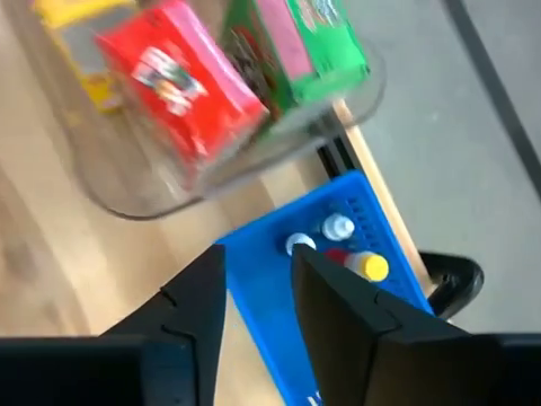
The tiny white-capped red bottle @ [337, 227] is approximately 22mm in width.
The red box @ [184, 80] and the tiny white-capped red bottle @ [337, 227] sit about 150mm from each other.
